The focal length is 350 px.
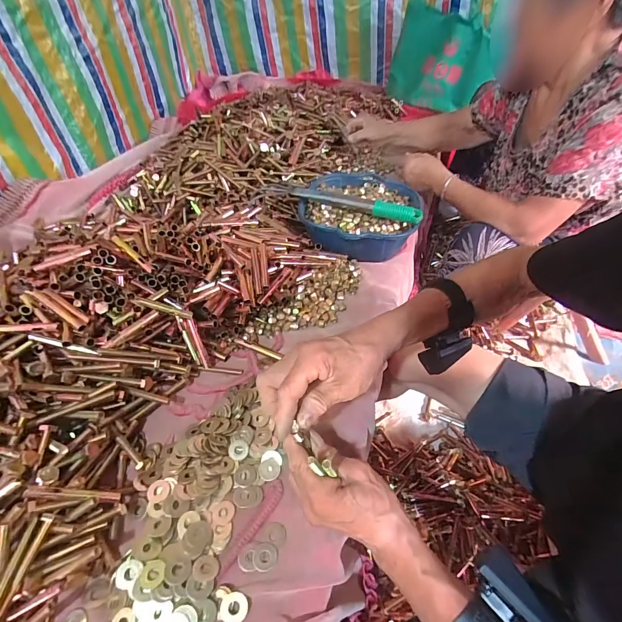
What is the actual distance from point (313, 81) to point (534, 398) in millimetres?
1377

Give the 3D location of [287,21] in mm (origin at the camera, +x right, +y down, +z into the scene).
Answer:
(-82, -1034, 1365)

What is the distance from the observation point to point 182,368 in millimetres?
506

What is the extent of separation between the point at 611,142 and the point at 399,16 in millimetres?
988

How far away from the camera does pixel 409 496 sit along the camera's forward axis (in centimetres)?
65.2

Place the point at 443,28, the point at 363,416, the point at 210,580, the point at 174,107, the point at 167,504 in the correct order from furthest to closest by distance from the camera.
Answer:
the point at 174,107, the point at 443,28, the point at 363,416, the point at 167,504, the point at 210,580

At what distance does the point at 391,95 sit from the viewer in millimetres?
1318

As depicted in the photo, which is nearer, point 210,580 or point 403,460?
point 210,580

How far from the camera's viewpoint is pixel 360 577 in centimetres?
40.1

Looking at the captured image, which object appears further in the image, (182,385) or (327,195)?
(327,195)

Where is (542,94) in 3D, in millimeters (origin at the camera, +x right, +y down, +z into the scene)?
(459, -423, 716)

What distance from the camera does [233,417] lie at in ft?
1.493

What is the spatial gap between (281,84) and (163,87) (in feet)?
1.378

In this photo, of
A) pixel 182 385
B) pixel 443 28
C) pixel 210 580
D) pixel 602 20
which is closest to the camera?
pixel 210 580

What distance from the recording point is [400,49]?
50.83 inches

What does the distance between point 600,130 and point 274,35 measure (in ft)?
3.928

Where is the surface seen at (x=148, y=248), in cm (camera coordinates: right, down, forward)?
(-26.3, -9.7, 59.2)

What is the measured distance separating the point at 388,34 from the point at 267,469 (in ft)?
4.962

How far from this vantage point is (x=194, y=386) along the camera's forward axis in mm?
504

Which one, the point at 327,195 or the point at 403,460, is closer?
the point at 327,195

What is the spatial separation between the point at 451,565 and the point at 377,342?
1.680 ft

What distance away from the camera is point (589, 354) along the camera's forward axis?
3.305 ft

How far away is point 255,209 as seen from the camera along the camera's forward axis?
26.39 inches
